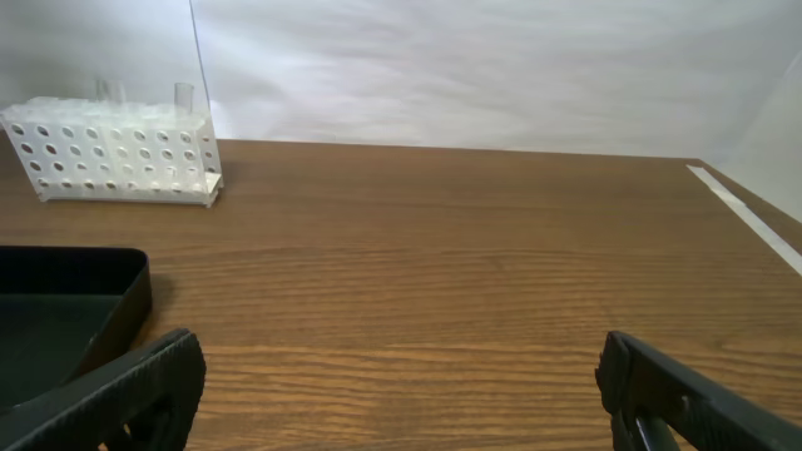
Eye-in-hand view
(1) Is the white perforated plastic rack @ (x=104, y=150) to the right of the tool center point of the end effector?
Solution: no
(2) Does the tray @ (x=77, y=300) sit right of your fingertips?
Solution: no
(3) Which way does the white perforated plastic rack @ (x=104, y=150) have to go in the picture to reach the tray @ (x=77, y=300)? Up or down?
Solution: down
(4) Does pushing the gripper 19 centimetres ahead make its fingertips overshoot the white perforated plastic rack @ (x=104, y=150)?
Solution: no
